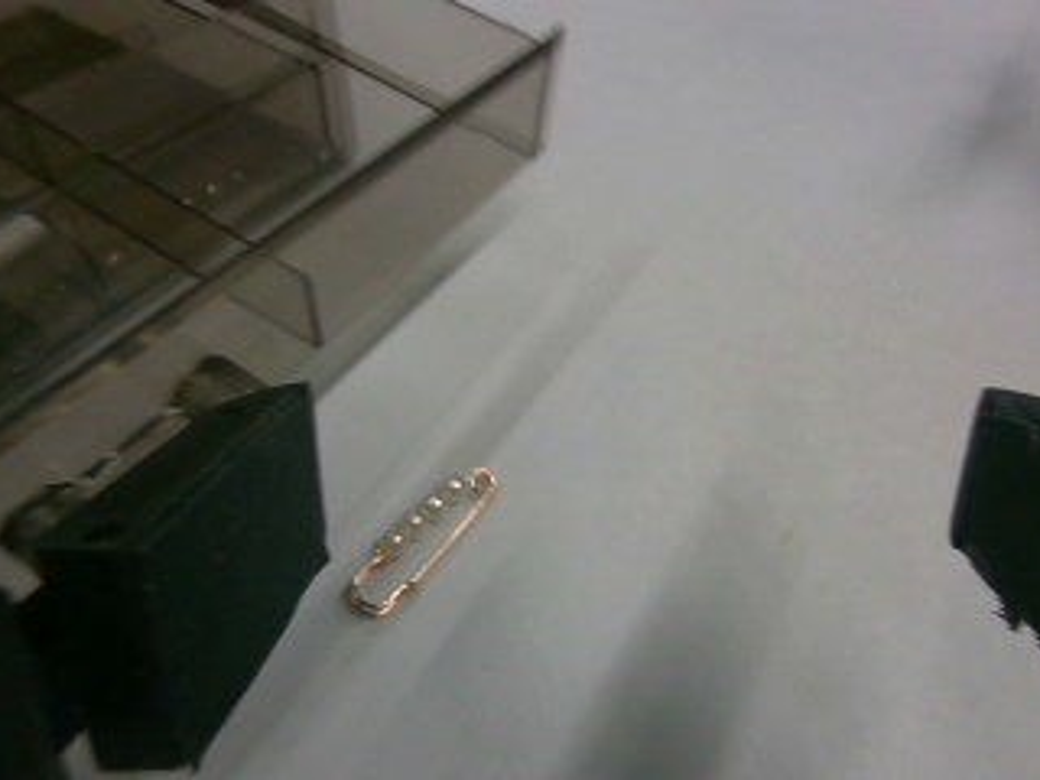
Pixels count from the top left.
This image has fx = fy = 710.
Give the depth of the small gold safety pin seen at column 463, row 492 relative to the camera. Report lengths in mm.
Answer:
It's about 150mm away.
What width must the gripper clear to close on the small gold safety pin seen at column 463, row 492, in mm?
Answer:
Something like 11mm.
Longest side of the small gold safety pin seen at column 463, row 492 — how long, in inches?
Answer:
I'd say 1.5in.
